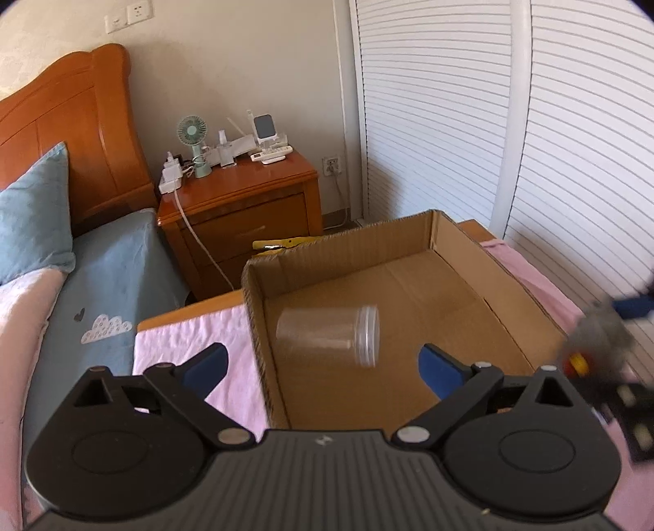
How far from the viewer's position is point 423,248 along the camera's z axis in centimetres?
40.1

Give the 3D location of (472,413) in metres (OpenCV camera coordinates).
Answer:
(0.040, 0.037, 0.069)

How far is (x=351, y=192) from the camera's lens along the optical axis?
1385 mm

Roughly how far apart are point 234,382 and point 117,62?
1009 millimetres

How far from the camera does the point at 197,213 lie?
77.1 cm

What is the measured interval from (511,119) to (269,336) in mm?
600

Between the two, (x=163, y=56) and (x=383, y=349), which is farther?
(x=163, y=56)

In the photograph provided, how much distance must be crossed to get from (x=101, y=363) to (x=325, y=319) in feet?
1.389

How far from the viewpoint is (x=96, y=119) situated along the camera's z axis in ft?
2.158

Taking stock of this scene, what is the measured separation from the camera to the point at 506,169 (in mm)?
545

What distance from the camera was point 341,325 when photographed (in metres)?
0.315

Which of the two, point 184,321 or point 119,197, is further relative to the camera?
point 119,197

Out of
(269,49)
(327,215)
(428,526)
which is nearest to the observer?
(428,526)

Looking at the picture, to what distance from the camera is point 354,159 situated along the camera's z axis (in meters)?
1.283

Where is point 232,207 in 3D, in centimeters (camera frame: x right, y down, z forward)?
(-25.4, -18.5, 80.8)

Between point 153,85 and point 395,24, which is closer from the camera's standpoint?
point 395,24

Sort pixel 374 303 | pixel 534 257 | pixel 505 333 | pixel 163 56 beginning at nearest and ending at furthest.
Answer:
pixel 505 333 < pixel 374 303 < pixel 534 257 < pixel 163 56

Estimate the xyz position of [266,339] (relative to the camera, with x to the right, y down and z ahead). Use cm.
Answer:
(-6.0, 6.6, 30.4)

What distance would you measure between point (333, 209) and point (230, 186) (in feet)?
2.250

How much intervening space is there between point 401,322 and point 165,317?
306 millimetres

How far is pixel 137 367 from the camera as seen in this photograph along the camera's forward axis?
31.5 centimetres

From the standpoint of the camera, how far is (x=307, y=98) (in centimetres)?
106.2

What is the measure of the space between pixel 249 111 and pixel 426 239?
85.0 cm
